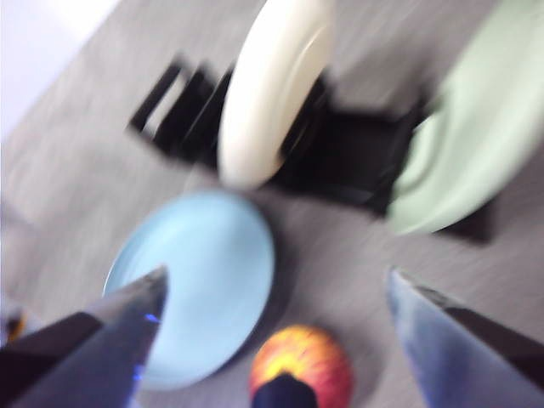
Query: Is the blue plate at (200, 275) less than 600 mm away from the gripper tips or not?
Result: yes
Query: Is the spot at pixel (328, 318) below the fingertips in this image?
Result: Yes.
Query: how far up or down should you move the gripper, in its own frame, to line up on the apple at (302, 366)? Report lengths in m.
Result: The up/down move of the end effector in its own frame that lines it up with the apple at (302, 366) is 0.127 m down.
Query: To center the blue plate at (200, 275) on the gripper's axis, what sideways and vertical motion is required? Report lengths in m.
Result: It's 0.082 m left and 0.146 m down in the gripper's frame.
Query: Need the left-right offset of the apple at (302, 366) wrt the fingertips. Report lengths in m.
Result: 0.016 m right, roughly.
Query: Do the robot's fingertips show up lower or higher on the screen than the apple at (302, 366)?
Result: The robot's fingertips are higher in the 2D image.
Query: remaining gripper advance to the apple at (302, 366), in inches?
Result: Approx. 3.5 in.
